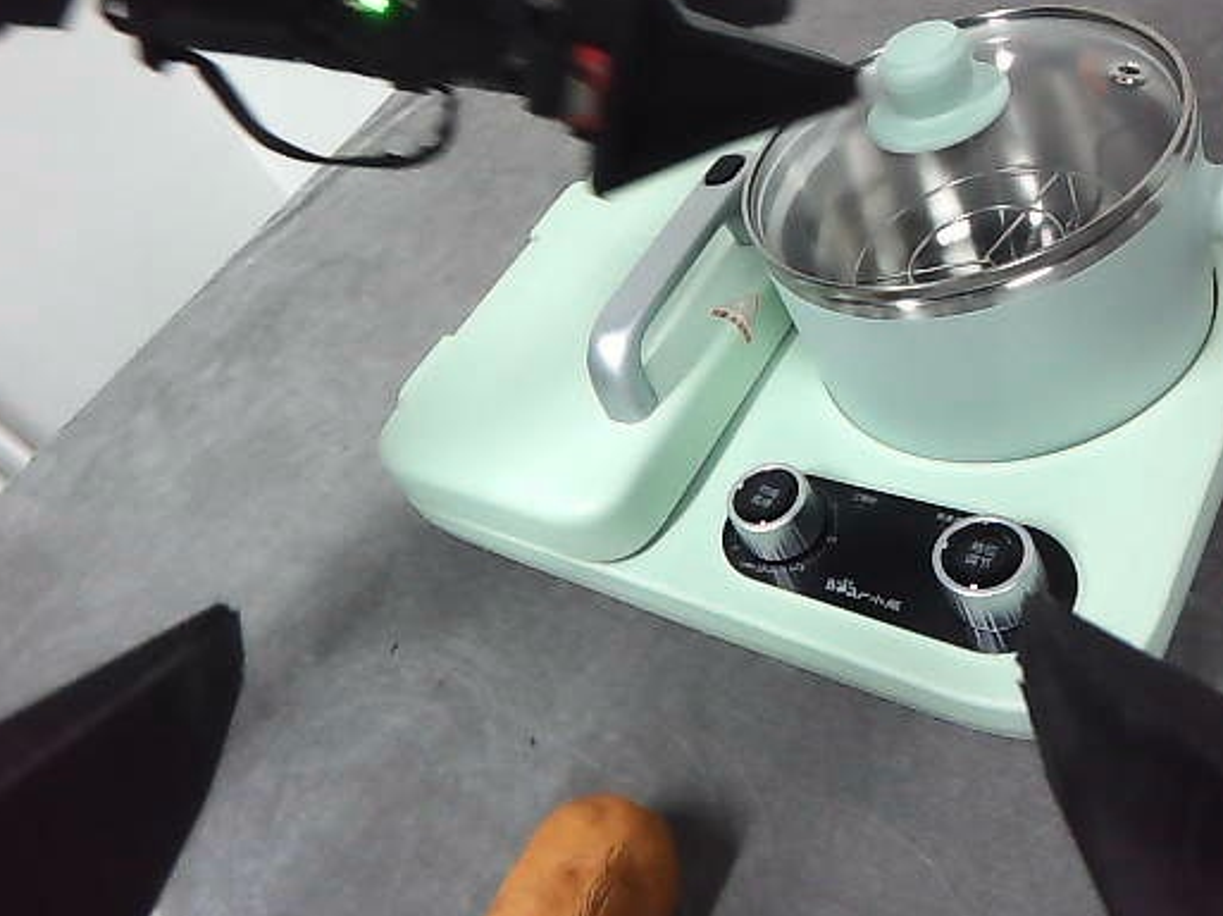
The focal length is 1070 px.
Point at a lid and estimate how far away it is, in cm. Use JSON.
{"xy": [1016, 141], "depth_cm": 40.9}
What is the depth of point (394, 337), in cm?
75.9
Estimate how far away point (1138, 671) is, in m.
0.101
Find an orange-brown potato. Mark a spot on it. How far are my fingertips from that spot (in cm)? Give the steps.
Where the fingertips would meet: pixel (638, 636), depth ≈ 12.3 cm
Orange-brown potato: pixel (592, 888), depth ≈ 36.4 cm
Forward = object depth − fingertip depth = 36.4 − 12.3 = 24.1 cm
Right of the fingertips ≈ -1.4 cm
Down from the fingertips ≈ 14.3 cm
Distance = √(forward² + right² + down²) = √(24.1² + (-1.4)² + 14.3²) = 28.1 cm
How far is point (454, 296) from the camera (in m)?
0.763
